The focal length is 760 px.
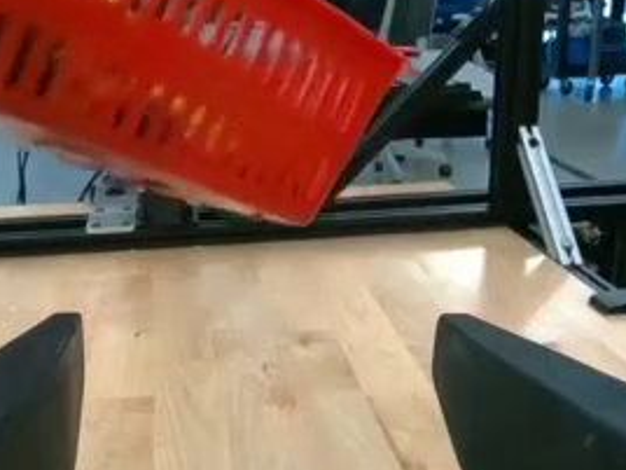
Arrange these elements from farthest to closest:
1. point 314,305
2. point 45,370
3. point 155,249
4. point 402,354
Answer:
point 155,249, point 314,305, point 402,354, point 45,370

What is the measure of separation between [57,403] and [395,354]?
19.83 inches

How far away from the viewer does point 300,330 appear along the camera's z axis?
2.007 ft

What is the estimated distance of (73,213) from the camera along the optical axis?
2.766 ft

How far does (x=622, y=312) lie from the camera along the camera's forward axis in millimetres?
650

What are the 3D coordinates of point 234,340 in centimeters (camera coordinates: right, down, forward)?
(-6.3, 8.2, 59.1)

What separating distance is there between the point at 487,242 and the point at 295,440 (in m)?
0.397

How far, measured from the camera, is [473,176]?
109.5cm

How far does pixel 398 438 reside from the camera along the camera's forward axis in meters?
0.478

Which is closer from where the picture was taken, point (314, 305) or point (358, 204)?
point (314, 305)

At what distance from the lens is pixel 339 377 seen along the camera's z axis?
542 millimetres

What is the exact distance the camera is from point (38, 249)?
0.764 metres

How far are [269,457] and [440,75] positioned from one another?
0.475 m

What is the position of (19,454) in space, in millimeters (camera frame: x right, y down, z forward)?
(-30, 23, 75)

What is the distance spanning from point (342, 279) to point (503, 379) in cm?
62.0

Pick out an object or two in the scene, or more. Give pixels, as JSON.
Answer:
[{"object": "red basket", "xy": [117, 38]}]

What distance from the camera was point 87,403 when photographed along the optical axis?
0.501m

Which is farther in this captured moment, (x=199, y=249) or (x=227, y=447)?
(x=199, y=249)
